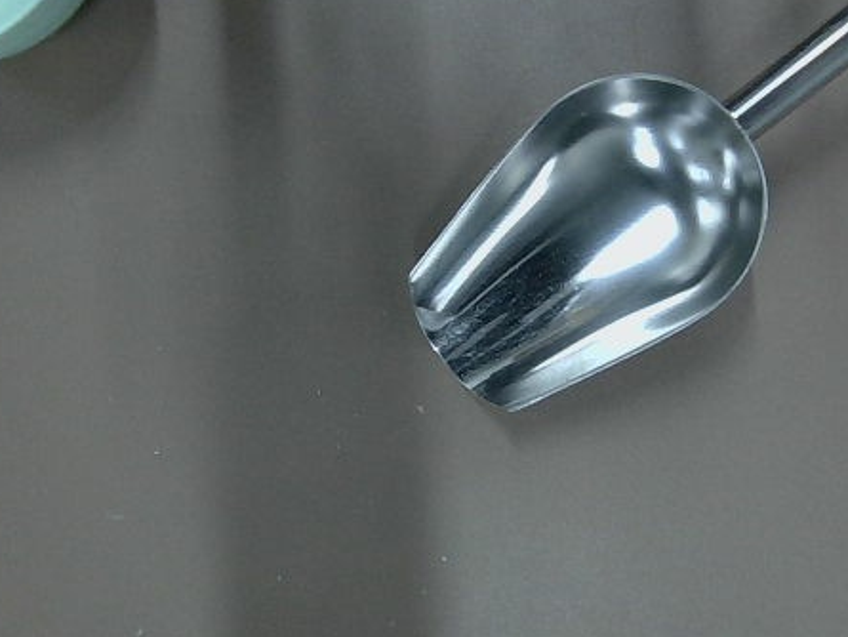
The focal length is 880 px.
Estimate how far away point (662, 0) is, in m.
0.368
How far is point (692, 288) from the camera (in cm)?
34.5
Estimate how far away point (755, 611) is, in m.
0.355
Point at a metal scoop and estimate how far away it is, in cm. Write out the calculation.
Position in the image: (595, 243)
Opposite edges: (617, 76), (766, 224)
Span in the image = sqrt((766 - 617)^2 + (224 - 76)^2) = 210 px
Physical span ≈ 7.7 cm
Distance from the camera = focal length * physical span / span in the image = 880 * 7.7 / 210 = 32.3 cm
